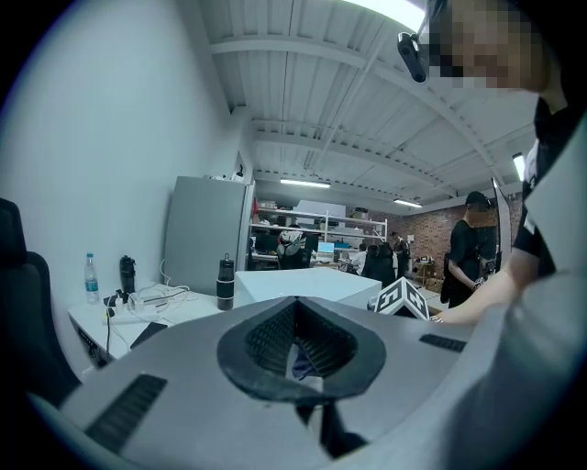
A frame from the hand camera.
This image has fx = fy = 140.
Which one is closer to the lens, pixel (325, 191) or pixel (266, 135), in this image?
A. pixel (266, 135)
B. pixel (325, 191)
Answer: A
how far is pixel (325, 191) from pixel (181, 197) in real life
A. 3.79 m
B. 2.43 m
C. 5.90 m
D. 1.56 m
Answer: A
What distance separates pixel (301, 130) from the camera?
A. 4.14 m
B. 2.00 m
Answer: B
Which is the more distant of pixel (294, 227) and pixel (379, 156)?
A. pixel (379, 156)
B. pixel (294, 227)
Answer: B
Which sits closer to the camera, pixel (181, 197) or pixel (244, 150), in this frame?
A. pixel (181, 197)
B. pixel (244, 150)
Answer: A
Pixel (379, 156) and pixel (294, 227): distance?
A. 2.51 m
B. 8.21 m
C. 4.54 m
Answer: A
